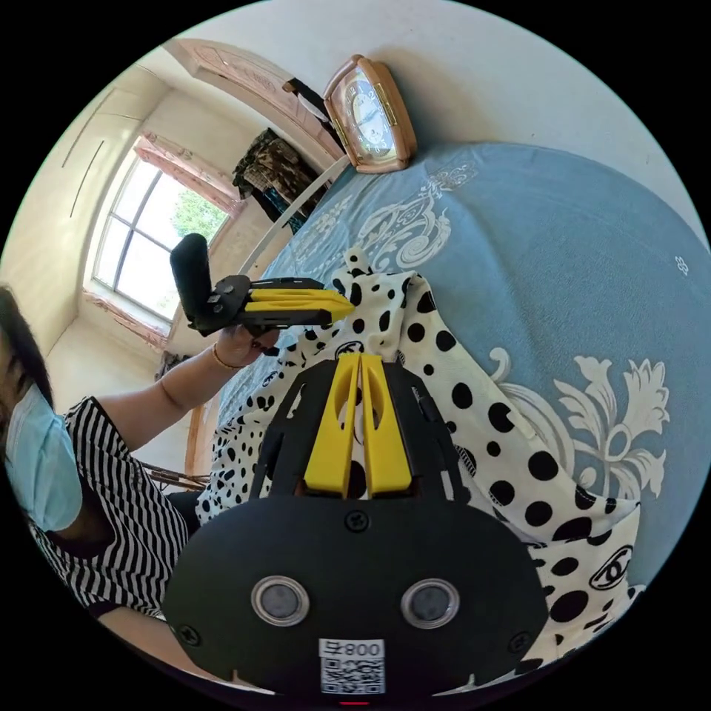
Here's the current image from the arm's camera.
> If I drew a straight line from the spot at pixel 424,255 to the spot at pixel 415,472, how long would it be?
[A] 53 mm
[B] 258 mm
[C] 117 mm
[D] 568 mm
[B]
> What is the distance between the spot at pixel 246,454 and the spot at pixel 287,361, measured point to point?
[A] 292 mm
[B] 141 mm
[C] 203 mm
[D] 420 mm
[C]
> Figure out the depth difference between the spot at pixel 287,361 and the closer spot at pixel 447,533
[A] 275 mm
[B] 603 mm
[A]
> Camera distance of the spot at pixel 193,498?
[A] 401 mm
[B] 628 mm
[A]
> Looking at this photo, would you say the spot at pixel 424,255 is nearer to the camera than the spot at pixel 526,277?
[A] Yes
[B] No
[B]
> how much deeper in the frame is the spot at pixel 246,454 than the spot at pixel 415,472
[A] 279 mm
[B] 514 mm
[A]
